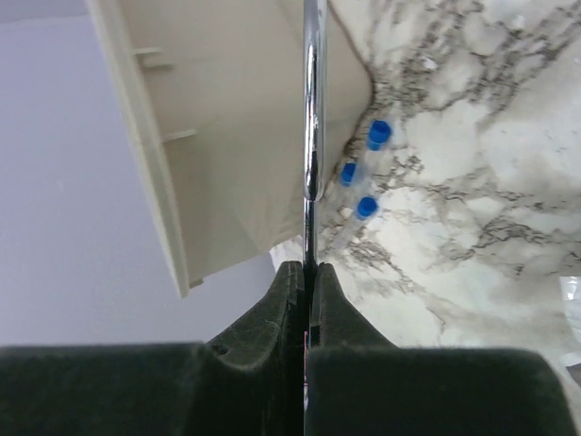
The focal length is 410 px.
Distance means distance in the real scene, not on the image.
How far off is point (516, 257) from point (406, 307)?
0.12 m

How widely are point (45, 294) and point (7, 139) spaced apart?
0.23m

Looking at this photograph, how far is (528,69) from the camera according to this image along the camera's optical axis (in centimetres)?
15.5

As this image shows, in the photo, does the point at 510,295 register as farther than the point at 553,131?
Yes

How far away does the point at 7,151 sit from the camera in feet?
2.00

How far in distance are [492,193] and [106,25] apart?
0.20 m

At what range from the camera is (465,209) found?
8.31 inches

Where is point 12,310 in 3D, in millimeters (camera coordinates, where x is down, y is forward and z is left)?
(126, 589, 378)

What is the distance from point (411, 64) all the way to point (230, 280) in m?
0.52

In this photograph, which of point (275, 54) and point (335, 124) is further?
point (335, 124)

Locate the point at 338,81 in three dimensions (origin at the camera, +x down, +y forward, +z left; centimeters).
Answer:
(-8.1, 24.1, -2.9)

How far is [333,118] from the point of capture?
9.90 inches

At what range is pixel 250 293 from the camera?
2.229 feet

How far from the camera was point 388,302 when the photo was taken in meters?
0.32

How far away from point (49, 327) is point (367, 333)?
0.64 metres

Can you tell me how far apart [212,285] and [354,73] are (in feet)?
1.60

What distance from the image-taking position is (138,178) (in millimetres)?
650

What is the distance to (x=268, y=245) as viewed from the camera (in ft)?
1.40

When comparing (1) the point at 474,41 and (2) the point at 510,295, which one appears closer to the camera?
(1) the point at 474,41

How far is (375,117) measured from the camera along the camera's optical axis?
0.27 m

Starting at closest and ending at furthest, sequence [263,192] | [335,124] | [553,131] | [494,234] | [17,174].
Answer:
[553,131], [494,234], [335,124], [263,192], [17,174]

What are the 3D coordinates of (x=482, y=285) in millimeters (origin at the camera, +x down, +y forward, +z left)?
(37, 215, -105)

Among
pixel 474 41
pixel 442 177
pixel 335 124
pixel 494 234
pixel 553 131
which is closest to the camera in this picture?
pixel 553 131
